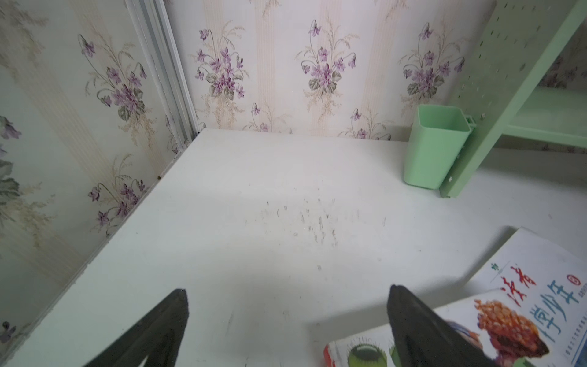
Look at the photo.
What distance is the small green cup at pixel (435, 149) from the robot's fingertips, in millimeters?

304

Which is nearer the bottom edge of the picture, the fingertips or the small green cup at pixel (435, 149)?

the fingertips

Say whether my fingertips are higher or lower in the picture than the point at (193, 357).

higher

